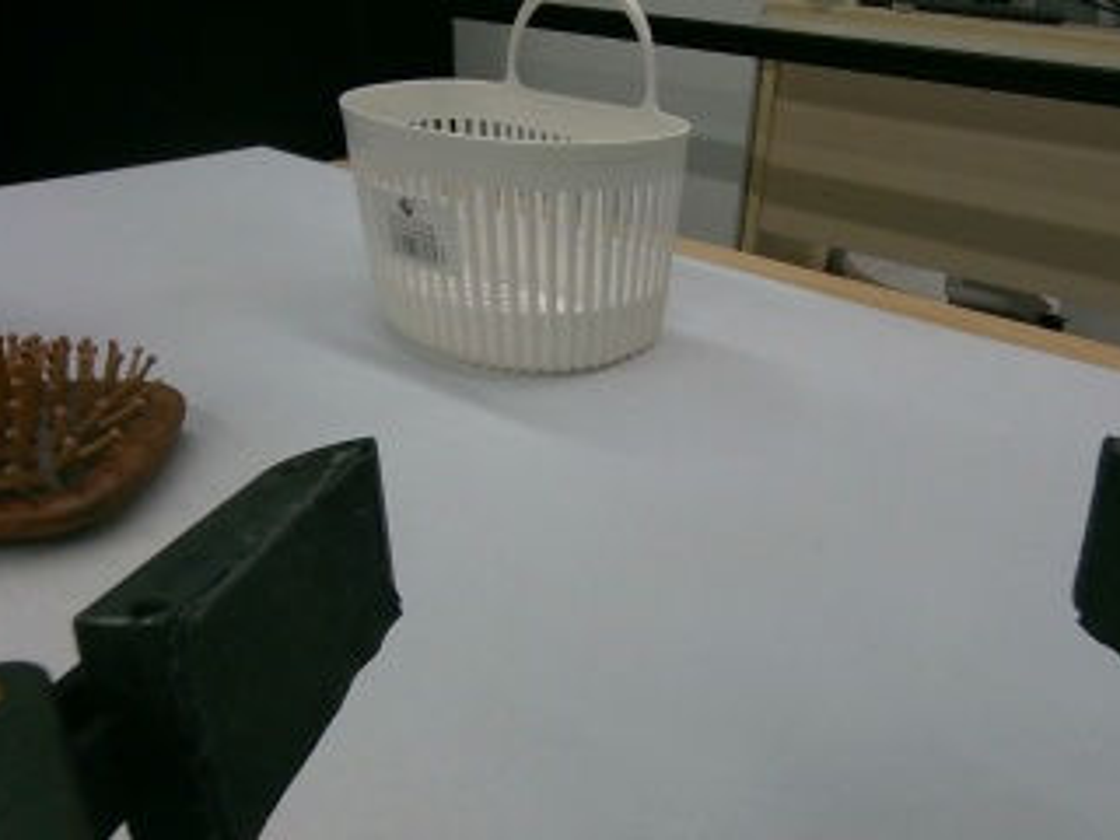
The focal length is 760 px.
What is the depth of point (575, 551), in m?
0.238
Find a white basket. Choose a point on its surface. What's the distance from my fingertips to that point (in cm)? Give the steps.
Where the fingertips would meet: at (726, 463), depth ~ 11.2 cm
White basket: at (516, 180), depth ~ 28.5 cm
Ahead = object depth - fingertip depth = 28.5 - 11.2 = 17.3 cm
Right of the fingertips ~ -6.5 cm
Down from the fingertips ~ -9.6 cm
Straight-line distance = sqrt(ahead**2 + right**2 + down**2) = sqrt(17.3**2 + (-6.5)**2 + (-9.6)**2) = 20.8 cm
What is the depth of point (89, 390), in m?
0.252
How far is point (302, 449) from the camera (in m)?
0.274
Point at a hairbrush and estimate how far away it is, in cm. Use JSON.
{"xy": [54, 418], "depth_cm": 23.4}
